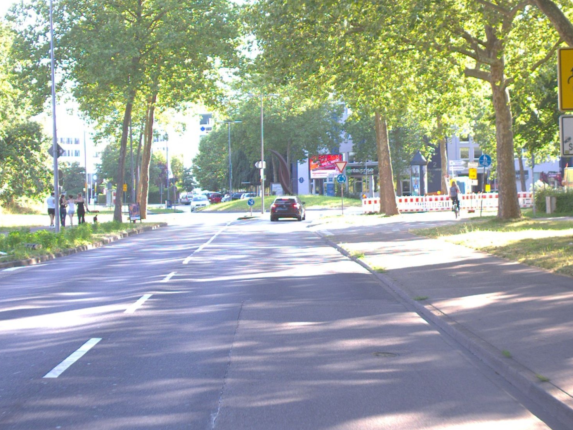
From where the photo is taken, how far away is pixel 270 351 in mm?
12744

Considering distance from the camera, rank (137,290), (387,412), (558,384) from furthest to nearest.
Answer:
1. (137,290)
2. (558,384)
3. (387,412)

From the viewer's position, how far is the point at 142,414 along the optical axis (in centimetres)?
903

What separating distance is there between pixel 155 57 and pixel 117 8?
354 cm

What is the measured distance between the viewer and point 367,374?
37.0 feet

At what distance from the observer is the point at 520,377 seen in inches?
436

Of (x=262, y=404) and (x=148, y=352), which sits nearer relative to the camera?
(x=262, y=404)

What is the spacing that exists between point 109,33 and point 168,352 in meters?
51.5

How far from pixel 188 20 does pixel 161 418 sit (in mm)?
53892

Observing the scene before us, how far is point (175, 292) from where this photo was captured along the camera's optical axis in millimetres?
20398

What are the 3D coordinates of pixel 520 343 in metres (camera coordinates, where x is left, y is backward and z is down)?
(-2.28, -12.95, 1.24)

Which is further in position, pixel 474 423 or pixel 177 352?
pixel 177 352

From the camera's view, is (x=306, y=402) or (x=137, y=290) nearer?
(x=306, y=402)

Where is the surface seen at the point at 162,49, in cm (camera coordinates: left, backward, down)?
(583, -6236, -773)

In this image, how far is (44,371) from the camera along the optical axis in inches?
432

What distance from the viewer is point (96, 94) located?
208 feet

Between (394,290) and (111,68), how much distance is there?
4190 centimetres

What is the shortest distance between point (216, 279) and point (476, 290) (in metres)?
5.81

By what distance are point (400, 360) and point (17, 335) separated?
4446 millimetres

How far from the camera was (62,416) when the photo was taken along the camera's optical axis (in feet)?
29.2

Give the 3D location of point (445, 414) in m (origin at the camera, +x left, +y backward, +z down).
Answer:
(-1.13, -9.39, 1.40)

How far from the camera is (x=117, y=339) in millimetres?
13645

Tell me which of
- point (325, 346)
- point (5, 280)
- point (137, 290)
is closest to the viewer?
point (325, 346)
